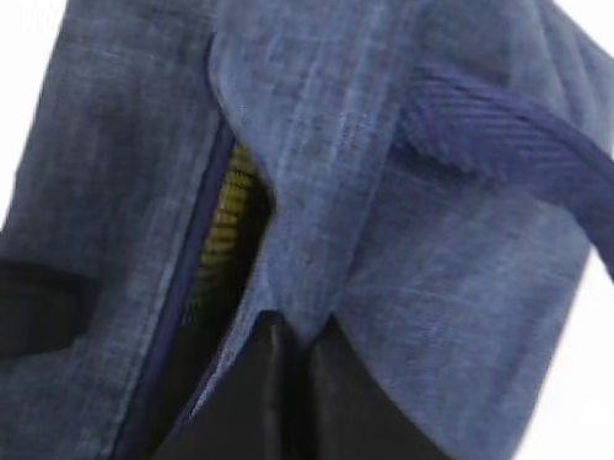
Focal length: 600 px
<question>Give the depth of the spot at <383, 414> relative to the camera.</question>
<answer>~82 millimetres.</answer>
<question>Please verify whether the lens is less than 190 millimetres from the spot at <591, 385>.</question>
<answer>No.</answer>
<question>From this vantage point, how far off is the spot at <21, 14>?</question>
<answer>~438 millimetres.</answer>
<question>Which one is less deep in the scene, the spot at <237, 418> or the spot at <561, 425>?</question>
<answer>The spot at <237, 418>.</answer>
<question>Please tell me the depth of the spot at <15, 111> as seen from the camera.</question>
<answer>~428 millimetres.</answer>
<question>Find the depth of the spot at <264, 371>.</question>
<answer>~92 millimetres.</answer>
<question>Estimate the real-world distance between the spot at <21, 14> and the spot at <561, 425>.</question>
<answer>~439 millimetres.</answer>
